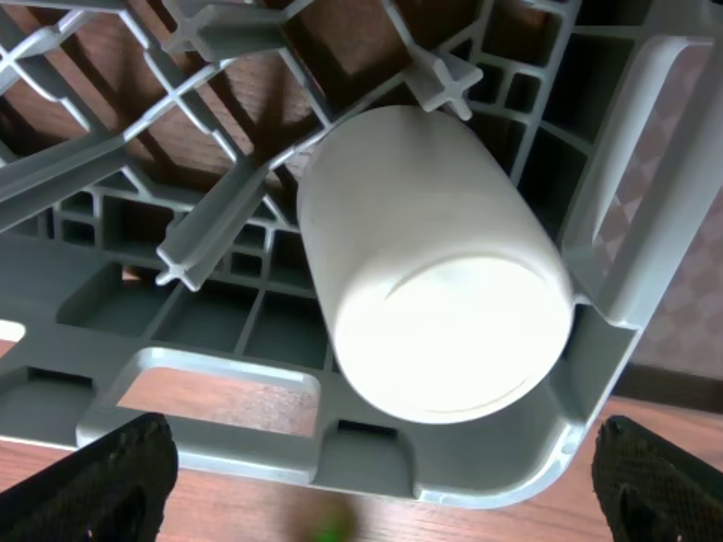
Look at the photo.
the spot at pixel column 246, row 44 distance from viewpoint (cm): 12.1
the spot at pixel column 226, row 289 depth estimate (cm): 20.7
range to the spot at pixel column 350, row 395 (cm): 16.4
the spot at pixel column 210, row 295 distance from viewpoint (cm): 20.5
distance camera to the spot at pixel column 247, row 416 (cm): 26.3
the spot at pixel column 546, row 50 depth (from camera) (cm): 16.7
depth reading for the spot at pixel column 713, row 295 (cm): 21.7
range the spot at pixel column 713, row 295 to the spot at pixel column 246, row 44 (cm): 22.3
